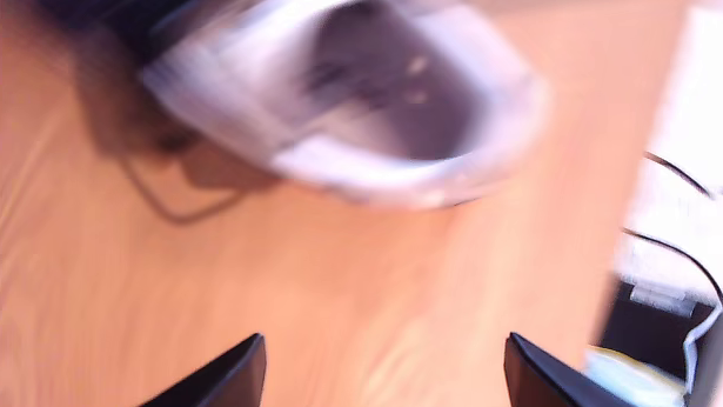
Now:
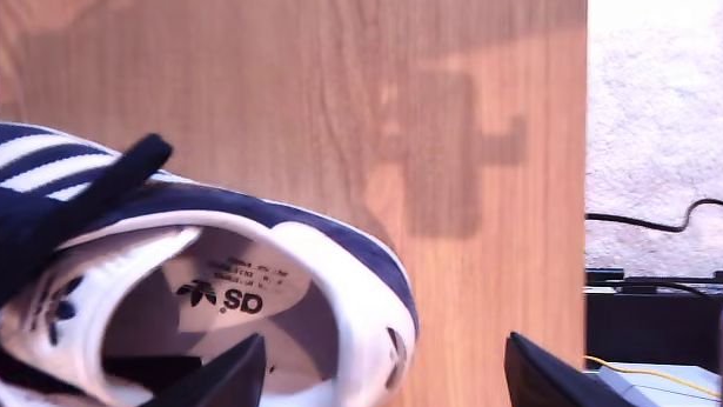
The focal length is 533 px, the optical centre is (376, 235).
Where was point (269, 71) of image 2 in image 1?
out of view
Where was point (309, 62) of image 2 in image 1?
out of view
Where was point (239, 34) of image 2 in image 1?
out of view
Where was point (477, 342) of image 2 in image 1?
[534, 213]
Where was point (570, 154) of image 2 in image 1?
[667, 66]
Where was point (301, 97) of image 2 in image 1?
out of view
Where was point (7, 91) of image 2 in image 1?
out of view
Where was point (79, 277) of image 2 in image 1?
[251, 3]
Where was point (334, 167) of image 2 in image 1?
hidden
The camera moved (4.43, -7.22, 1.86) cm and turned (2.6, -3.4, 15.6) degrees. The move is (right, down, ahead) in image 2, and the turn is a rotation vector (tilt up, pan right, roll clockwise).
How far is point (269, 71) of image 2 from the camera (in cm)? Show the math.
Same point in image 1: out of view, so can't triangulate
Depth by eye: about 25.4 cm
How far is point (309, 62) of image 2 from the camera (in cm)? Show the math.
Same point in image 1: out of view, so can't triangulate
Depth by eye: about 25.2 cm
